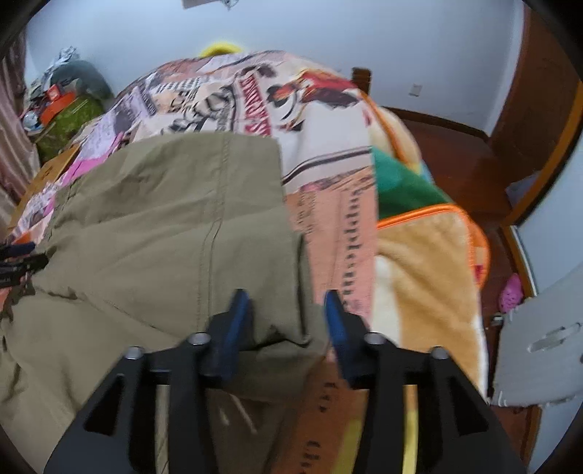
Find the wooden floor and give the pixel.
(x=456, y=157)
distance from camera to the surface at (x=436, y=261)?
165 millimetres
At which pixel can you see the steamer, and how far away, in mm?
can't see any steamer
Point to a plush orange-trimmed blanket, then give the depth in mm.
(x=419, y=263), 166 millimetres
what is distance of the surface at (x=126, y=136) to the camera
271 millimetres
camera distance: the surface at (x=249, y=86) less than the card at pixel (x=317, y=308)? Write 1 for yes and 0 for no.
can't see any card
